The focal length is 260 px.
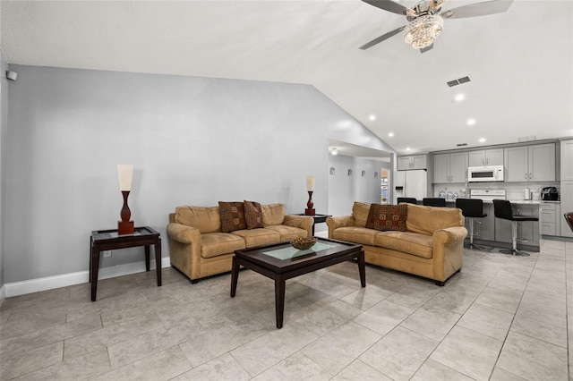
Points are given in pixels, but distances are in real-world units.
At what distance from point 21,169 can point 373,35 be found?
4333mm

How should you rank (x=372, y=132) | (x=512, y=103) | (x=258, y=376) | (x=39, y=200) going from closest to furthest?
(x=258, y=376)
(x=39, y=200)
(x=512, y=103)
(x=372, y=132)

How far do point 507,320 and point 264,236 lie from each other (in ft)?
8.26

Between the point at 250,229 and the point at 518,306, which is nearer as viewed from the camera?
the point at 518,306

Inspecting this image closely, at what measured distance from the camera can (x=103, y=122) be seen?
3.12 m

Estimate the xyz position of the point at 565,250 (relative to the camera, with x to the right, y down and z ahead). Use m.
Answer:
(4.95, 1.07, 4.58)

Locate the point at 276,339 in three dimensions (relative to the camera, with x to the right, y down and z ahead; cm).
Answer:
(-7, 107, 185)

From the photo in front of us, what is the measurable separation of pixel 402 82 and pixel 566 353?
4.10 meters

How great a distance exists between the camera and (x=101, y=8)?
217 cm

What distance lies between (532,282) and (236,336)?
11.2 feet

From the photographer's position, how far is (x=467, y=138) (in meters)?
6.25

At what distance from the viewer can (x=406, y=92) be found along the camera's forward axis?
4809 millimetres

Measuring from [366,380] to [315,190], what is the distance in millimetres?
4082

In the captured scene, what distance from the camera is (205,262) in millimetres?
2980

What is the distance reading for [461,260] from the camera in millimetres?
3381

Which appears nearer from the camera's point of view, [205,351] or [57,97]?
[205,351]

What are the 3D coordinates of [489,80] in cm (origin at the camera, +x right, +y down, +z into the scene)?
(317, -173, 403)

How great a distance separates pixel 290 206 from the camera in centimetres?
498

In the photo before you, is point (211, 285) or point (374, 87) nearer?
point (211, 285)

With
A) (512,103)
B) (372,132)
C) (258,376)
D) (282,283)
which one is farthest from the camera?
(372,132)

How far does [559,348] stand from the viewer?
5.79 feet

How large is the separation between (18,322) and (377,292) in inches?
125

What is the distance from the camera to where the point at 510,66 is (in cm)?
368
